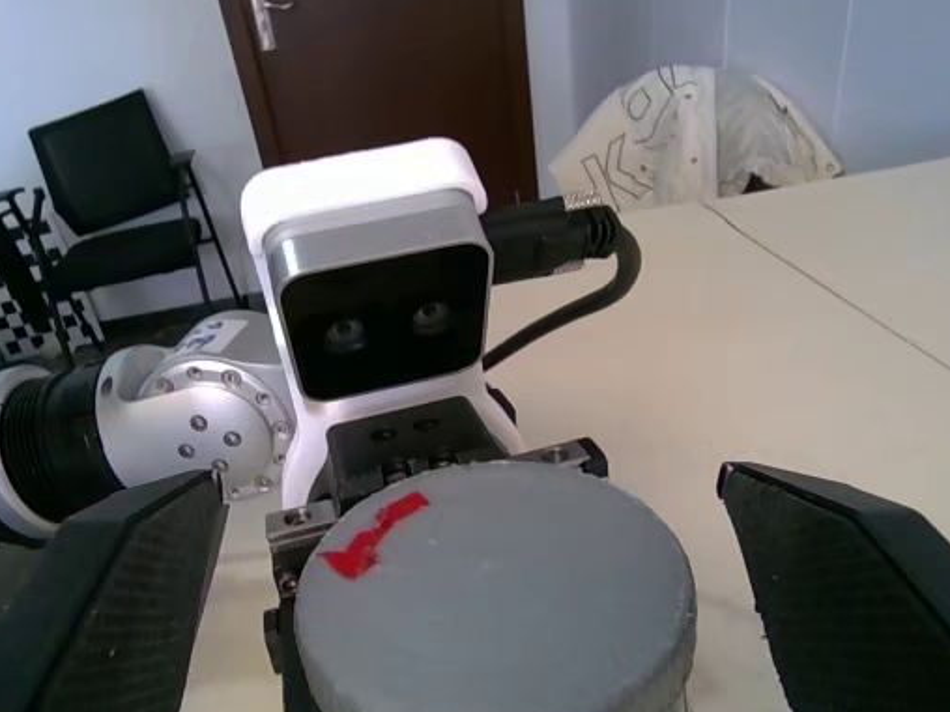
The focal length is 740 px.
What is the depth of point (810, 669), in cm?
8.1
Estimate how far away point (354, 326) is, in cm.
14.6
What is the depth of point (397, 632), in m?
0.08
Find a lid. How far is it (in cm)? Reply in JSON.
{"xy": [496, 612], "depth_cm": 8.3}
